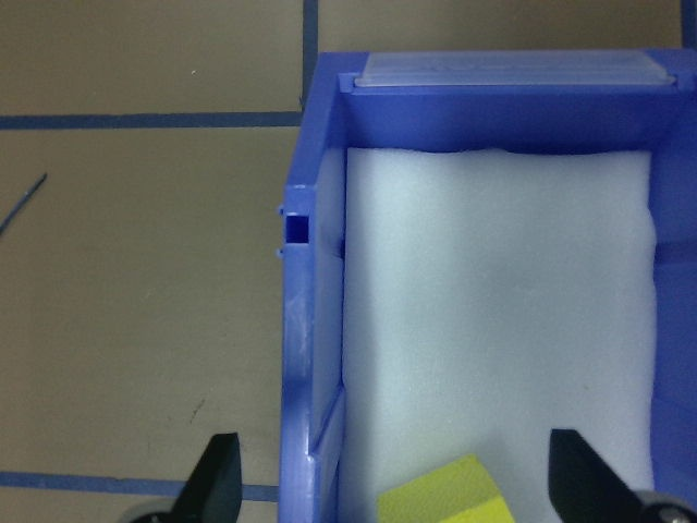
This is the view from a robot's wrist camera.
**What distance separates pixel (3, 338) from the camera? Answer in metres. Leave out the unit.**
0.326

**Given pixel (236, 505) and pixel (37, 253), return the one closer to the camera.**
pixel (236, 505)

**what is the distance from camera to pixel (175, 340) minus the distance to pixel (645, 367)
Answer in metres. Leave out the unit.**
0.046

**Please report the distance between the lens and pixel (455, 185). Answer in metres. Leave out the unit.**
0.285

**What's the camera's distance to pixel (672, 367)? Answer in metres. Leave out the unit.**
0.258

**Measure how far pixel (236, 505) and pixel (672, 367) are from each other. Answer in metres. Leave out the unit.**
0.230

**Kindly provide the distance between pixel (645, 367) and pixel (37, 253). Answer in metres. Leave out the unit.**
0.374

